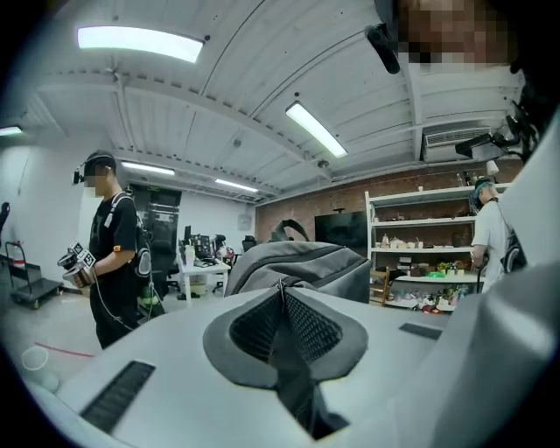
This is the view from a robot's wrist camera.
Prompt: Estimate how far pixel <230, 226> lies from pixel <252, 158> in the physical scene.
Response: 2.82 meters

Prompt: In this photo, does pixel <252, 158> lie less than 1 meter from the point the shot was taken from?
Response: No

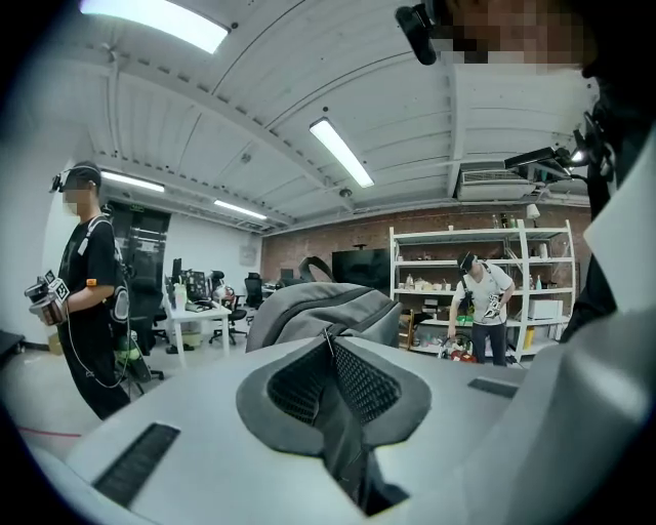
Prompt: Estimate how far pixel <406, 171> lies from pixel <320, 161> in the physical scene.
Response: 1.44 meters

Prompt: In this photo, does pixel <249, 250> lie less than 2 meters from the point the shot was taken from?
Response: No

